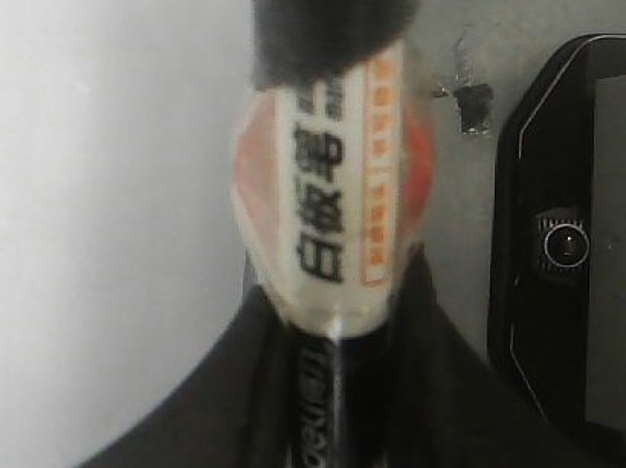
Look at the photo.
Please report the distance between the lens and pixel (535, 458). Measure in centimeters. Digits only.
7.7
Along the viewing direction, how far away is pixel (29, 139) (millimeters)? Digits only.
291
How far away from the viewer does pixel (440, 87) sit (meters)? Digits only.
1.072
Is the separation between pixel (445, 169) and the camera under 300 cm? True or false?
true
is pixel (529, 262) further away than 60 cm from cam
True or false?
true
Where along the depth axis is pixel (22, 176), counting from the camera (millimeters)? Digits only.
290
